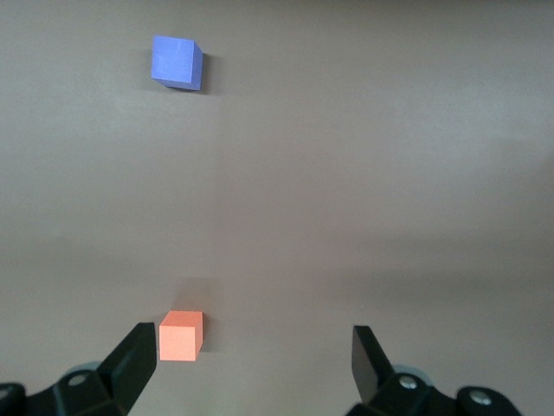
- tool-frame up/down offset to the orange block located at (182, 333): down 0.192 m
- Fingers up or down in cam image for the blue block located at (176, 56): up
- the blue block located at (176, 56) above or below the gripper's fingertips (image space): above
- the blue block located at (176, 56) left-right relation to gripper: left
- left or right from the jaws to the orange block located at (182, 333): left
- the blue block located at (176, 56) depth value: 0.484 m
